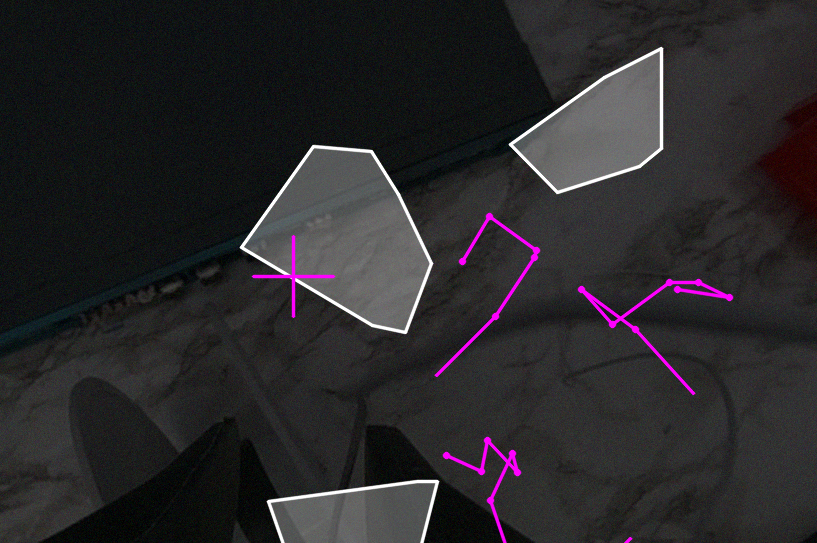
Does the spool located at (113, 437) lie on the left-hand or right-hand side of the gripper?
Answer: Left
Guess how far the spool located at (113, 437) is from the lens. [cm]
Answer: About 27.5 centimeters
